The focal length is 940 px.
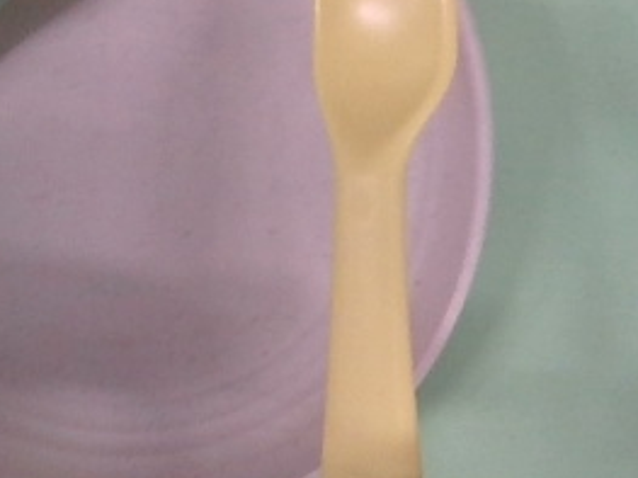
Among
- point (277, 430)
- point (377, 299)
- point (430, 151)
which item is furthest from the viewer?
point (277, 430)

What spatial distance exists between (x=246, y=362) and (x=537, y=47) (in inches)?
4.34

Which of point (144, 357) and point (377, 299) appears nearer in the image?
point (377, 299)

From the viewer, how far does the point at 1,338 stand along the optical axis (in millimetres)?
261

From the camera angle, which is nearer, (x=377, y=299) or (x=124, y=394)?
(x=377, y=299)

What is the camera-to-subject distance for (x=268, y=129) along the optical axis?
0.770 feet

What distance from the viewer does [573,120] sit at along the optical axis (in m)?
0.225

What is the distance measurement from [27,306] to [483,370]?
0.399 ft

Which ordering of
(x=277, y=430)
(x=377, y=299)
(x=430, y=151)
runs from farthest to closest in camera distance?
(x=277, y=430), (x=430, y=151), (x=377, y=299)

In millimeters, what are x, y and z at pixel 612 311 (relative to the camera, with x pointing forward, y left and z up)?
(237, -76, -19)

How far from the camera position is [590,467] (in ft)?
0.820

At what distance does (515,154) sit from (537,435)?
0.077 metres

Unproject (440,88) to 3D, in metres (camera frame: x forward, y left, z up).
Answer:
(0.154, -0.020, 0.025)

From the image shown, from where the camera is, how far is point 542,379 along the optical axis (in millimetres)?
245

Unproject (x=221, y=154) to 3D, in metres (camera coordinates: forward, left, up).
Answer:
(0.238, 0.024, 0.021)

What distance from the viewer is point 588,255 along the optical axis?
0.768ft

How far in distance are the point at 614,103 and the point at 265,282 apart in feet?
0.326

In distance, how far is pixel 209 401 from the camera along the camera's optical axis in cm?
25.4

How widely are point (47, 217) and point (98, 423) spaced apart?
0.056 m

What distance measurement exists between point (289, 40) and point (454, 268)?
6.8 centimetres

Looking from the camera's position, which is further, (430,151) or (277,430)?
(277,430)

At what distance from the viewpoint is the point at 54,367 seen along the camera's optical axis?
0.261 m

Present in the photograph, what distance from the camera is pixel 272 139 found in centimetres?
23.5
